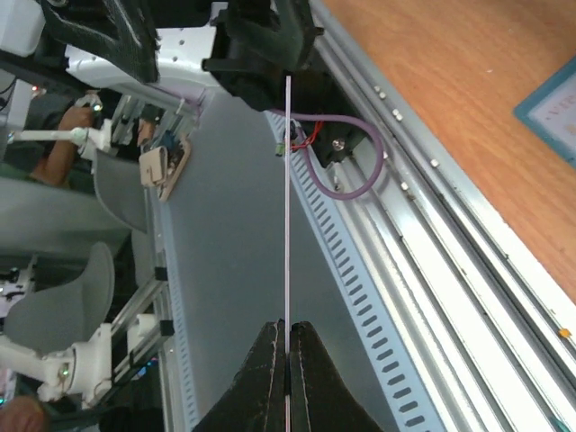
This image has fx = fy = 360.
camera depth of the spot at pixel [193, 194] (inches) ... 27.4
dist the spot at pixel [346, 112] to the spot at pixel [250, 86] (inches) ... 4.5
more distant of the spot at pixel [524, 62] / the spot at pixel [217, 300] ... spot at pixel [217, 300]
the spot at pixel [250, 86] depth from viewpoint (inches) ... 13.9
